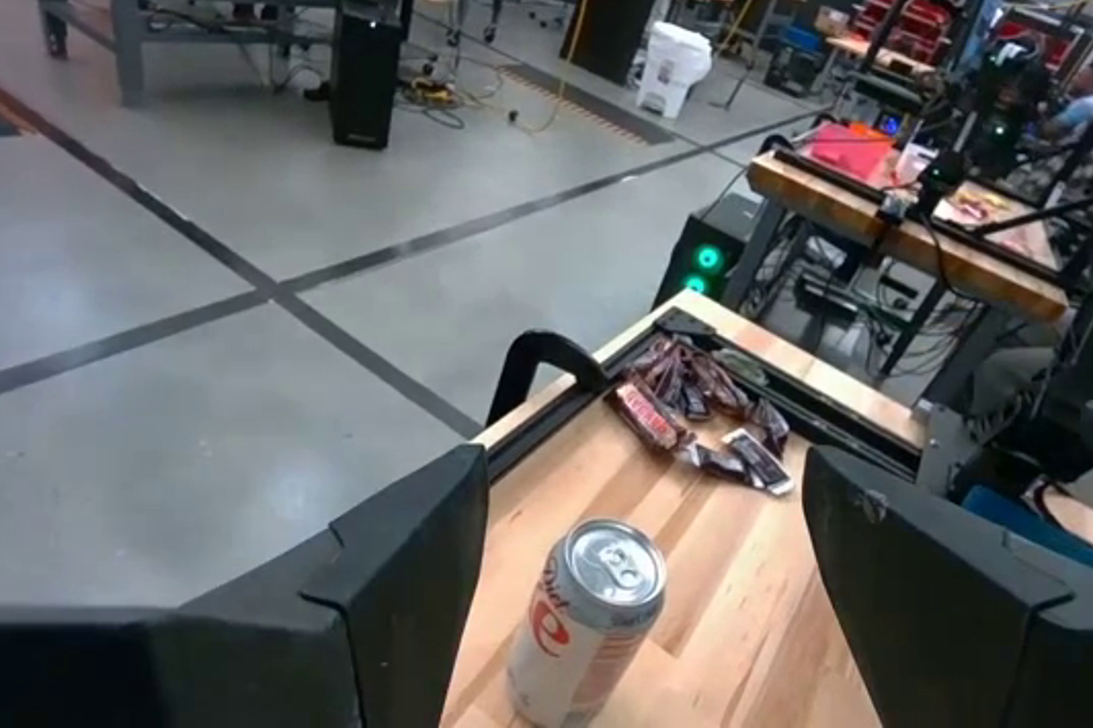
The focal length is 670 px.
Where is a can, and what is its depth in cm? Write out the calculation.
Location: (595, 603)
Edges: (531, 600), (634, 651)
Size in the image = sqrt((634 - 531)^2 + (651 - 600)^2) = 115 px
True size: about 5.9 cm
Depth = focal length * true size / size in the image = 670 * 5.9 / 115 = 34.4 cm
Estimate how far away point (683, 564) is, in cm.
51.7
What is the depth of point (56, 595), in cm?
118.4
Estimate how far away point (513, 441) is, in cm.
55.6
